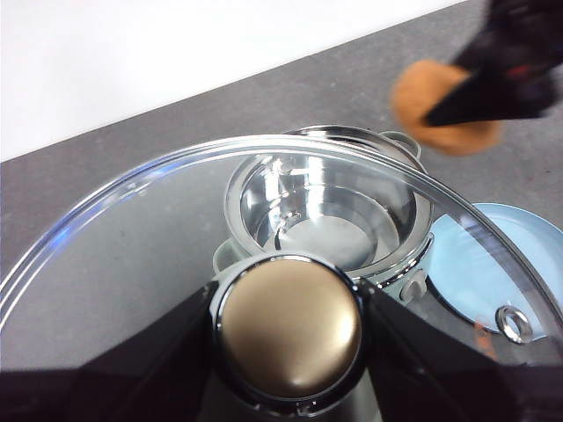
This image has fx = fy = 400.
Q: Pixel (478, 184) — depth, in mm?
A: 633
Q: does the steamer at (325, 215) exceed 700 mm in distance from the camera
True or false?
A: False
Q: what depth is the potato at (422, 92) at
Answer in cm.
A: 33.7
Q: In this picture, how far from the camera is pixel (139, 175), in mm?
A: 177
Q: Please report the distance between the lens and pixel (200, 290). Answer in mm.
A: 120
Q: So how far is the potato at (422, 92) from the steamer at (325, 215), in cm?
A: 16.6
